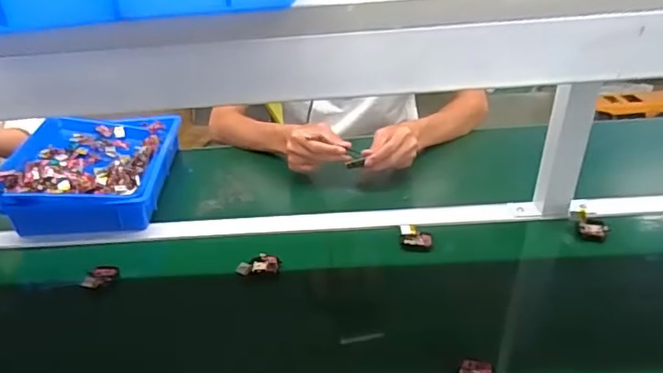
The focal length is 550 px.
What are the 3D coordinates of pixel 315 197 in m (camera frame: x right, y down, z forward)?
(-0.031, 0.021, 1.006)

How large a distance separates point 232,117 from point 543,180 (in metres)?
0.568

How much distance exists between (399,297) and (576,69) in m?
0.804

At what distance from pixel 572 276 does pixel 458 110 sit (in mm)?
357

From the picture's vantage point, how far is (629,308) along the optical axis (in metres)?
0.930

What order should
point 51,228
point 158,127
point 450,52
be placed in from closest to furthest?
point 450,52, point 51,228, point 158,127

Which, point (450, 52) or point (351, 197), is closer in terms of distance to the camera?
point (450, 52)

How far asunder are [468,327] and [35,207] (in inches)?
30.22

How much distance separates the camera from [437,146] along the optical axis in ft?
3.665

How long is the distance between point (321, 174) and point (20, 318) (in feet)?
2.162

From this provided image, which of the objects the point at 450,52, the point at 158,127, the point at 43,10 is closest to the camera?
the point at 43,10

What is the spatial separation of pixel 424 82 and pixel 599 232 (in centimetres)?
58.7

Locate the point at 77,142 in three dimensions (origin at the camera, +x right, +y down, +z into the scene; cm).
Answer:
(-47.1, -8.3, 98.4)

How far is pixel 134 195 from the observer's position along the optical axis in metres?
0.821

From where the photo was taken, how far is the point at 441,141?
107.9 cm

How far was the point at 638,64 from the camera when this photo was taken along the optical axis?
353 mm

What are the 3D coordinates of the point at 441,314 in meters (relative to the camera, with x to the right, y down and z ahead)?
(0.202, 0.241, 1.059)

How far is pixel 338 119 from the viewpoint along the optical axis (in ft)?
3.959

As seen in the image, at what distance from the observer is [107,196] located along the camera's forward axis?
0.812m

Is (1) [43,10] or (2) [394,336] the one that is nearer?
(1) [43,10]

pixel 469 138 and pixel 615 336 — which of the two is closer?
pixel 615 336

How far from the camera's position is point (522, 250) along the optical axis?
0.900m

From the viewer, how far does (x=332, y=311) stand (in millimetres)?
1187
